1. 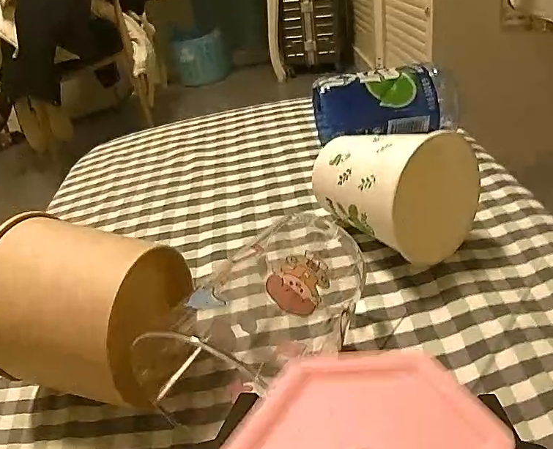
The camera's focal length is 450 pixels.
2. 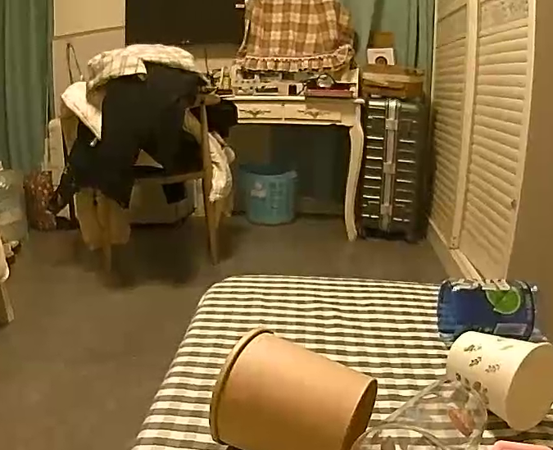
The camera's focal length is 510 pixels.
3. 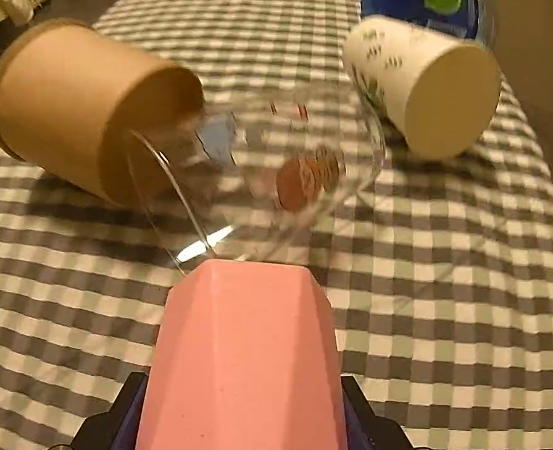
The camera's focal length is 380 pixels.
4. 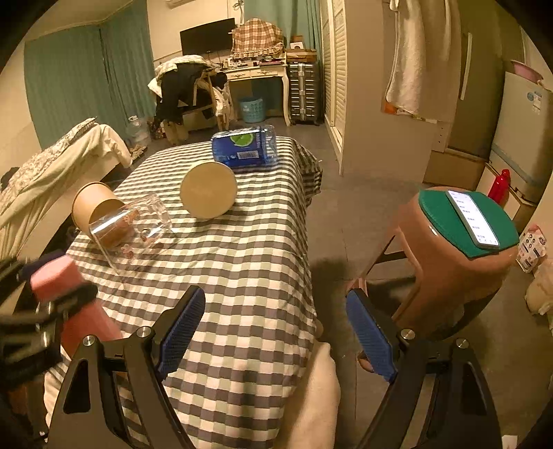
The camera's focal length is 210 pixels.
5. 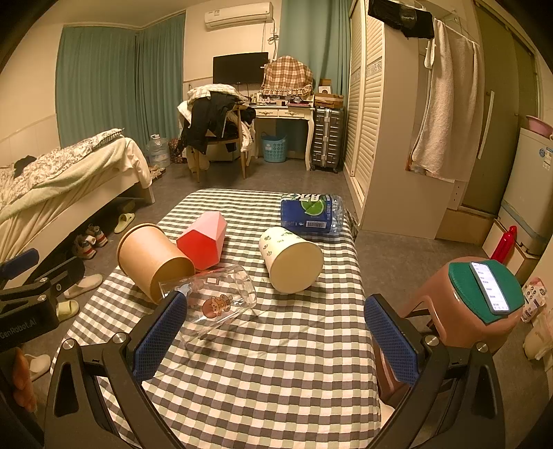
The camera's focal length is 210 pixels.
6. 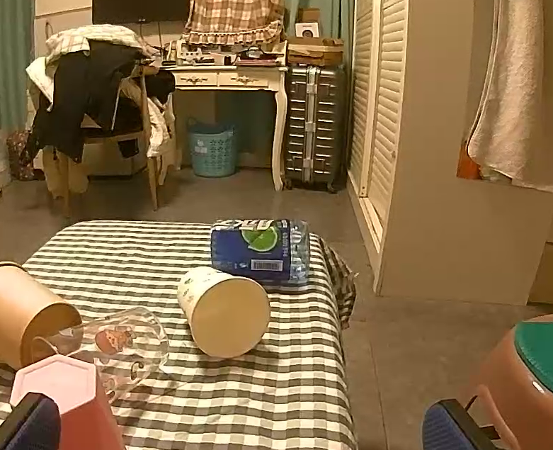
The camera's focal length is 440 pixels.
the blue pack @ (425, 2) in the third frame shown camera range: 0.245 metres
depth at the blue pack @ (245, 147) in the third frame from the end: 0.329 metres
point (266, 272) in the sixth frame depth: 0.479 metres
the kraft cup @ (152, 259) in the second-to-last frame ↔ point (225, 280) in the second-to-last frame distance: 0.089 metres
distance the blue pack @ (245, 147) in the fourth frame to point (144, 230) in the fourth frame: 0.208 metres
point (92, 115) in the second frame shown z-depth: 1.723 metres
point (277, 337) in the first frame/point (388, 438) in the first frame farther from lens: point (277, 337) in the first frame
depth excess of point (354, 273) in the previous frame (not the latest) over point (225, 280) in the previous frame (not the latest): 0.081 metres
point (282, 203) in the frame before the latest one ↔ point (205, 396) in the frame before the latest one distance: 0.305 metres
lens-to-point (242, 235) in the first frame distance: 0.294 metres
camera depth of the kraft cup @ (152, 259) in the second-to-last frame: 0.213 metres
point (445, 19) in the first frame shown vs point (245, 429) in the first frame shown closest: point (245, 429) in the first frame shown
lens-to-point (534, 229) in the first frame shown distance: 0.245 metres
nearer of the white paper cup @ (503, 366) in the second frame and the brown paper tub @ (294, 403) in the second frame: the brown paper tub
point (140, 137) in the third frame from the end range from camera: 2.123 metres
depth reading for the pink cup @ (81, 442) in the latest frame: 0.185 metres
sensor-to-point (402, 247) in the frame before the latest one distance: 1.174 metres
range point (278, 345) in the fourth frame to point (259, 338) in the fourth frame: 0.017 metres
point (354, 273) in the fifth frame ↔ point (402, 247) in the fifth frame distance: 1.110 metres
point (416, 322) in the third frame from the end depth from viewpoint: 0.344 metres
